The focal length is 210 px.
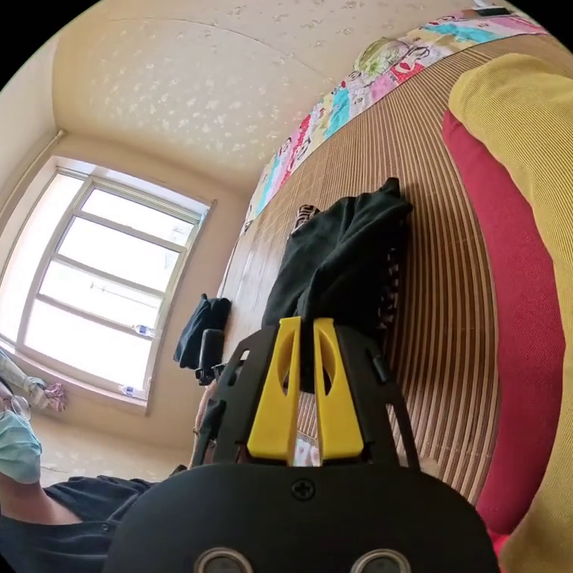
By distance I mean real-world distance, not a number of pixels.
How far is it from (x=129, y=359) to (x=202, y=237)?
1262 mm

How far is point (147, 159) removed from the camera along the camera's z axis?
1742 mm

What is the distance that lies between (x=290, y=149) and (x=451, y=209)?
4.389 feet

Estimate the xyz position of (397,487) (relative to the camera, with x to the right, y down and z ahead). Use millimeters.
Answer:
(28, 49, 32)

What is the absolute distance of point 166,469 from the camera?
101.1 centimetres

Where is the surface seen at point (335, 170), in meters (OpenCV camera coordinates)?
(0.128, -0.326, 0.545)

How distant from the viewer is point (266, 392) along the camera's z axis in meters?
0.07

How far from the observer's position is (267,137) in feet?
5.00

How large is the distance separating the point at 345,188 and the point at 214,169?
189.5cm

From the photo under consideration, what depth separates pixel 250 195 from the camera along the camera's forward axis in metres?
2.14

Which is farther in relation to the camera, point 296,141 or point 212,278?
point 212,278

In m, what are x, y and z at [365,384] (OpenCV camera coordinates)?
(0.030, 0.036, 0.071)

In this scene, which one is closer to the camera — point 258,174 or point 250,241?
point 250,241

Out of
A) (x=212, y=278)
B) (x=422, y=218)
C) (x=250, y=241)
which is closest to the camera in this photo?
(x=422, y=218)

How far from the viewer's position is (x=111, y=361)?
1.43 meters

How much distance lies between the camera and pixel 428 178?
253mm

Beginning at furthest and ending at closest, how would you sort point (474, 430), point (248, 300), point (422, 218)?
1. point (248, 300)
2. point (422, 218)
3. point (474, 430)

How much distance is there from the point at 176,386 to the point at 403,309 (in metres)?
1.81

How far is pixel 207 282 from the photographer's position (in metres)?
1.78

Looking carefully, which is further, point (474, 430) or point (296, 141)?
point (296, 141)

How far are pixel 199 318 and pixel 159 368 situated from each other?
96.2 cm

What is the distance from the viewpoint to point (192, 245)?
180.9 cm

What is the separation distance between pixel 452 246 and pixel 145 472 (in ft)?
5.96
